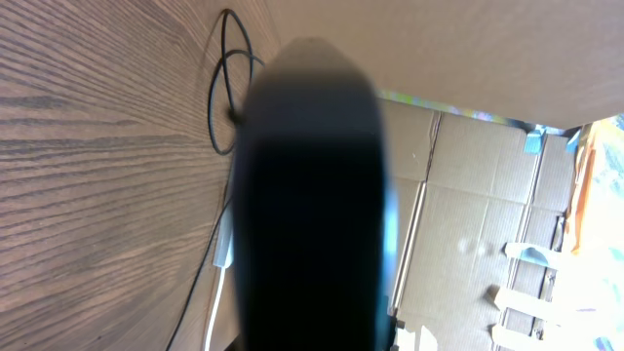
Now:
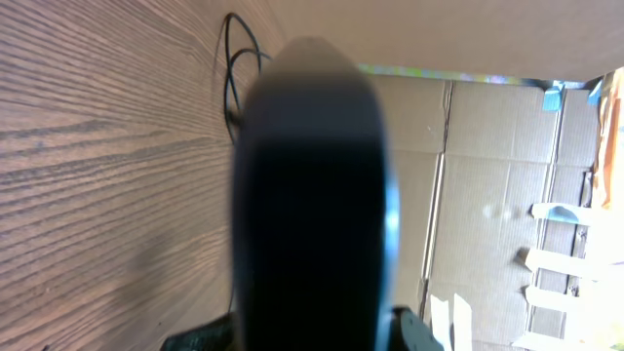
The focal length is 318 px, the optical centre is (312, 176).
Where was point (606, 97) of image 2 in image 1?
[583, 146]
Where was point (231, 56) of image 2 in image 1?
[225, 52]
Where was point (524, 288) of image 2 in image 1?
[490, 326]
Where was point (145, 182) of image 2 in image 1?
[104, 176]
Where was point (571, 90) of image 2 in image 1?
[552, 135]
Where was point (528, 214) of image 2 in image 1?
[502, 252]
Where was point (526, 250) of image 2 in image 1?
[496, 288]
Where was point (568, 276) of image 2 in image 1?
[534, 318]
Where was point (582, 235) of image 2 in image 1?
[551, 278]
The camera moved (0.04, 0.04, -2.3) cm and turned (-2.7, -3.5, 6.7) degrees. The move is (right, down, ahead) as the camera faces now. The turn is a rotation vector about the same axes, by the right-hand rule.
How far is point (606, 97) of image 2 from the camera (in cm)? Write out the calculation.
Same point in image 1: (583, 146)
Lens distortion: small
With the camera's turn undone = (583, 146) rotated by (2.7, 3.5, -6.7) degrees = (614, 94)
Shift in x = 614 - 606 = 8 px, too small to triangulate
Depth: about 87.0 cm
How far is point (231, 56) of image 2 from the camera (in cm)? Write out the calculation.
Same point in image 1: (225, 52)
Lens distortion: small
With the camera's turn undone = (225, 52) rotated by (2.7, 3.5, -6.7) degrees = (229, 47)
Shift in y = 47 - 56 = -9 px, too small to triangulate
Depth: about 43.1 cm
